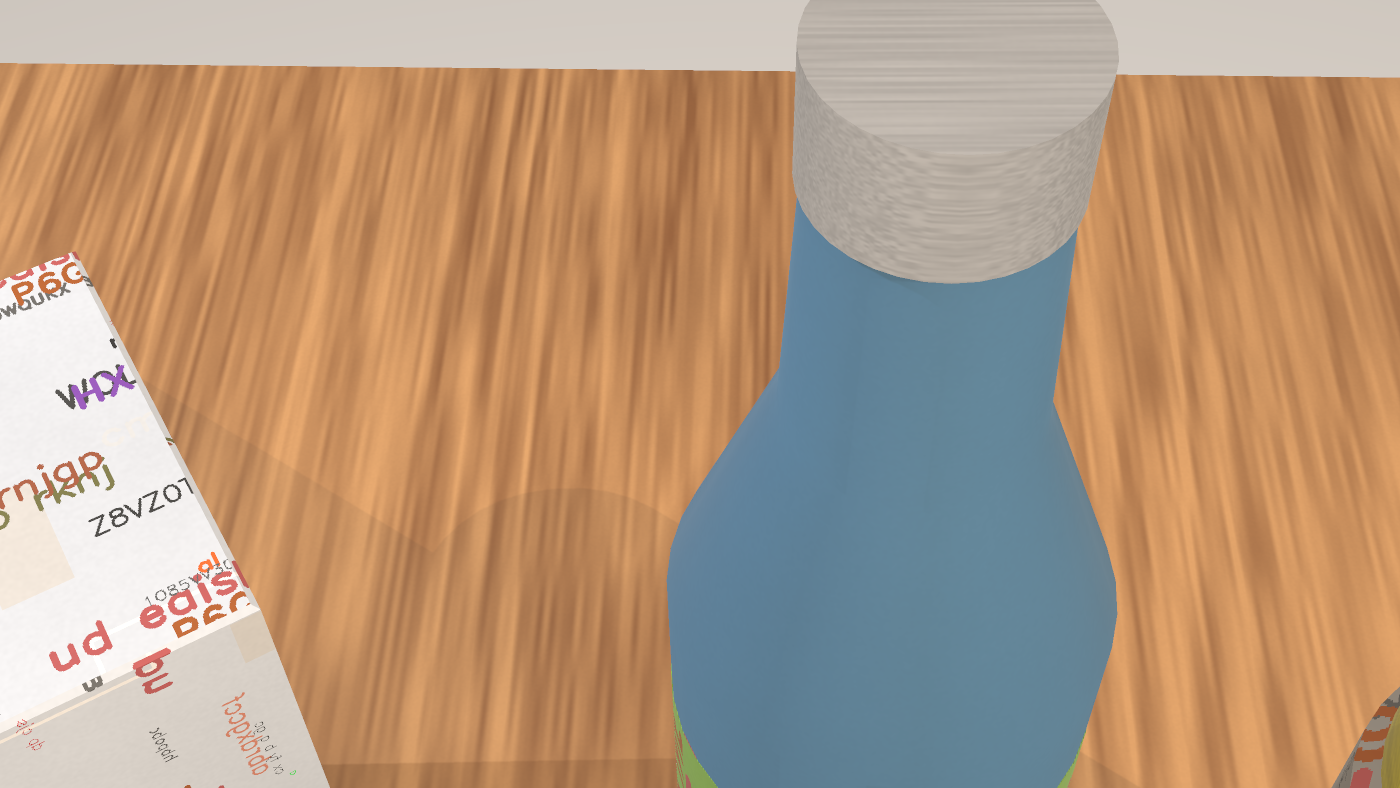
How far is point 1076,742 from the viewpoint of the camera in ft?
0.797

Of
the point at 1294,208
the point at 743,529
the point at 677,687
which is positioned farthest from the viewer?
the point at 1294,208

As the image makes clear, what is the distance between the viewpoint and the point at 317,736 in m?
0.383

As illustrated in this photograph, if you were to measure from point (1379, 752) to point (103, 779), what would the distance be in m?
0.173

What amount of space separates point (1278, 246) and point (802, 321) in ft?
1.013

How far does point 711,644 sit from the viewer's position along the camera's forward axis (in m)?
0.229

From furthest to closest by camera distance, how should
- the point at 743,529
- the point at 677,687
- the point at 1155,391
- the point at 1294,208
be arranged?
1. the point at 1294,208
2. the point at 1155,391
3. the point at 677,687
4. the point at 743,529

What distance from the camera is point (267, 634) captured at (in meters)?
0.222

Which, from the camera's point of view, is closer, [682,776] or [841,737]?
[841,737]

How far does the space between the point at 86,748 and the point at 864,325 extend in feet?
0.361

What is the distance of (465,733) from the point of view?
38.3cm

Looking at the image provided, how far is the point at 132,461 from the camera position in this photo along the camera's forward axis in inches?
9.11

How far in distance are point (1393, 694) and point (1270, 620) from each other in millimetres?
135

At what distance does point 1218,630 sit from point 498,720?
158mm

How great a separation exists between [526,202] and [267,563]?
0.125 meters

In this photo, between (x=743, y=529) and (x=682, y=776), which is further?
(x=682, y=776)

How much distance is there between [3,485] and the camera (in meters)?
0.229

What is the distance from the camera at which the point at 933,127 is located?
162 millimetres

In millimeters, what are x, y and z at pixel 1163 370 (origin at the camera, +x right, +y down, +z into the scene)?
(113, -6, 441)

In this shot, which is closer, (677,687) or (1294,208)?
(677,687)

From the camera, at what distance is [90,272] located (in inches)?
18.38

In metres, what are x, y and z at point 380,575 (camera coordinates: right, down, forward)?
(-0.072, 0.041, 0.408)

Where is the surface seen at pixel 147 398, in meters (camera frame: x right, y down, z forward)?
(-0.073, 0.001, 0.238)
